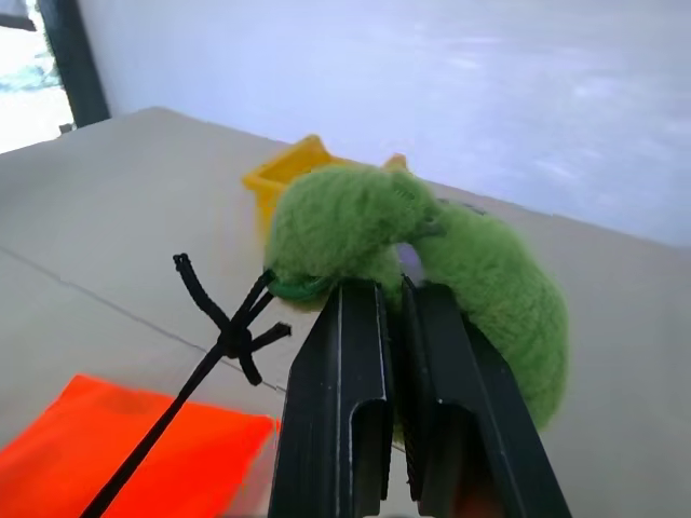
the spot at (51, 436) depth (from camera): 26.7 cm
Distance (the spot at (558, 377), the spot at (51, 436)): 30.2 cm
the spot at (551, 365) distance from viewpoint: 9.0 cm
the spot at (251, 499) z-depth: 23.0 cm
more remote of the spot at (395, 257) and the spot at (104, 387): the spot at (104, 387)
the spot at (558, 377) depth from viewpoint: 9.1 cm
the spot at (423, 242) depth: 8.9 cm
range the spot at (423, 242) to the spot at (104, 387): 29.7 cm
